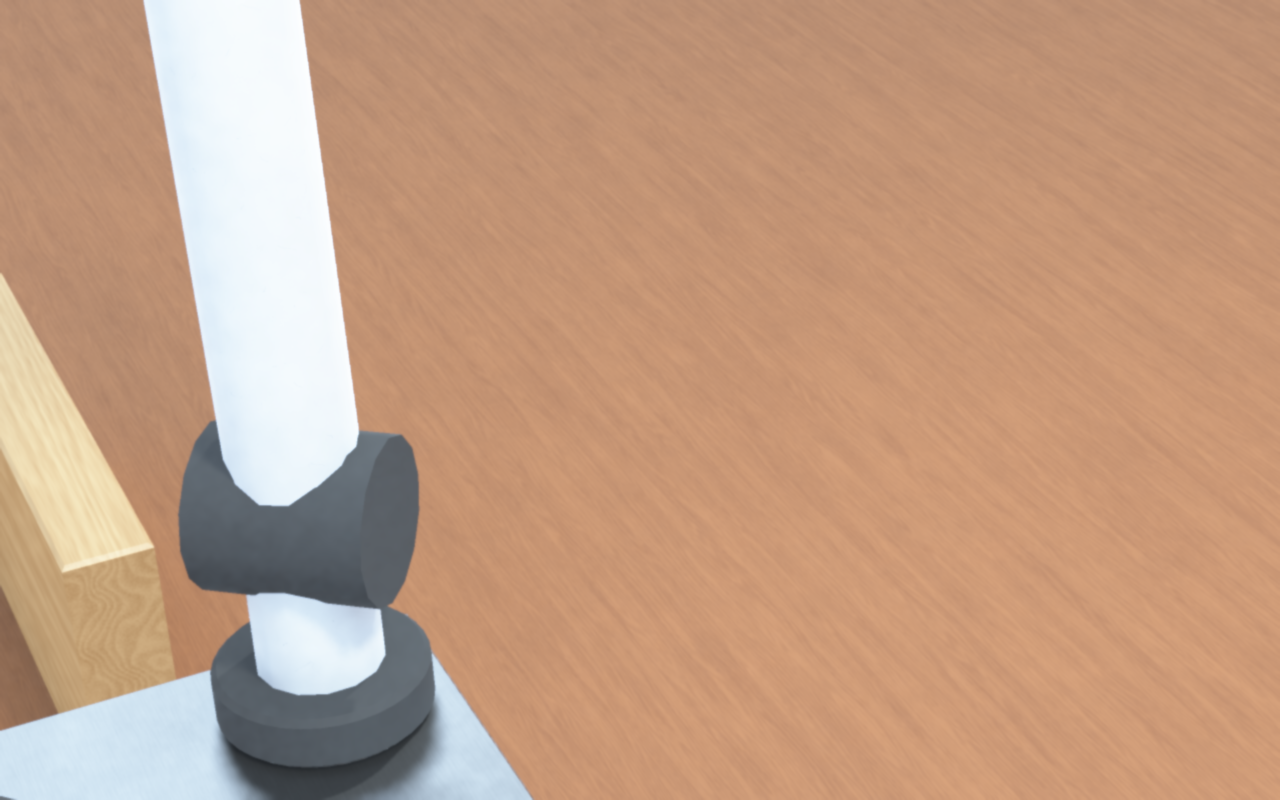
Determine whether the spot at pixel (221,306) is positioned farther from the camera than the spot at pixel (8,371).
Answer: no
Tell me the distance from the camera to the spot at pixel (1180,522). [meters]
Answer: 2.85 meters
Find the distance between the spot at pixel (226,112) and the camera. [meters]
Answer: 1.36 meters
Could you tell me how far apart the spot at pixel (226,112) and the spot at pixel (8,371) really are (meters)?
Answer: 1.36 meters
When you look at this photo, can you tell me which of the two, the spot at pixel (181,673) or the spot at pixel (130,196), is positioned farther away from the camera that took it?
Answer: the spot at pixel (130,196)
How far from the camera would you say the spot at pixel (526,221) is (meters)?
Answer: 3.55 meters
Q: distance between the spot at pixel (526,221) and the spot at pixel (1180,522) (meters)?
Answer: 1.08 meters
